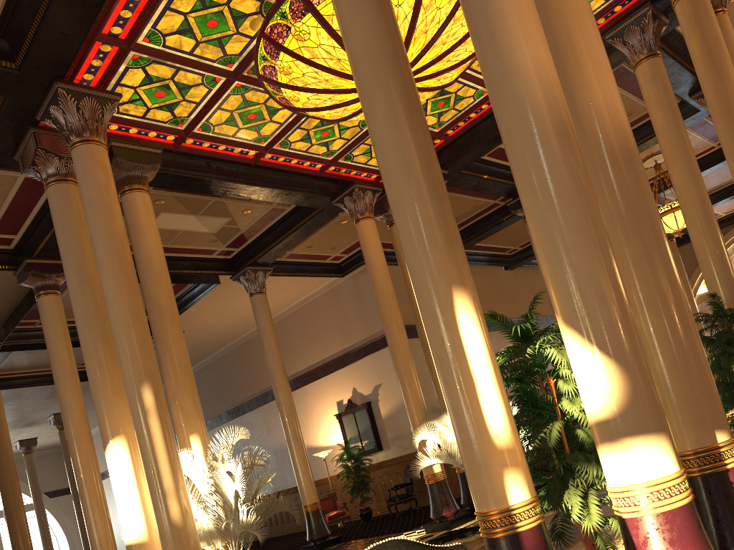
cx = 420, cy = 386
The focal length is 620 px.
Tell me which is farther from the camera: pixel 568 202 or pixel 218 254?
pixel 218 254

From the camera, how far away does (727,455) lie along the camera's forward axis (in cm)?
342

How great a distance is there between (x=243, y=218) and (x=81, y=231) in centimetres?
443

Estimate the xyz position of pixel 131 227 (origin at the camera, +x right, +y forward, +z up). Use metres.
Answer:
(-3.47, 7.54, 1.92)

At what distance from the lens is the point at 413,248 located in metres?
3.54

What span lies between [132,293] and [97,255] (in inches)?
20.6

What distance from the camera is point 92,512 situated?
9.48 meters

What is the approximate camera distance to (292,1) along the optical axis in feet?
20.7

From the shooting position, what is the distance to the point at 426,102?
358 inches

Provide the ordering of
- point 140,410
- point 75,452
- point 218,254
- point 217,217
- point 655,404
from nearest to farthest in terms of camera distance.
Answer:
point 655,404
point 140,410
point 75,452
point 217,217
point 218,254

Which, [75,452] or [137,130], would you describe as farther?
[75,452]

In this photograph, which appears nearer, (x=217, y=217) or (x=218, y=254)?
(x=217, y=217)

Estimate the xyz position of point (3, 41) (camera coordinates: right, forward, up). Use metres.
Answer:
(-3.93, 5.87, 3.25)

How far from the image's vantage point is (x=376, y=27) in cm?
364

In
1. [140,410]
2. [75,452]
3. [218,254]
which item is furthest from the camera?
[218,254]

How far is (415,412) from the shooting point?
10.2 metres

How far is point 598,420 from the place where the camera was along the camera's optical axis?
9.60 ft

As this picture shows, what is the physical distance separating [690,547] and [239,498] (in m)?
5.03

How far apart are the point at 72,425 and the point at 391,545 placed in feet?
30.2

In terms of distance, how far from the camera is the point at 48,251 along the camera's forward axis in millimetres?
9625

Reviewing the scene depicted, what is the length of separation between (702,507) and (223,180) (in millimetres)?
8049

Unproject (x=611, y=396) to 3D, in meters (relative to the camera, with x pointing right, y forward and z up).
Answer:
(0.90, 2.87, -0.05)

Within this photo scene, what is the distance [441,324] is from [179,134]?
6336mm
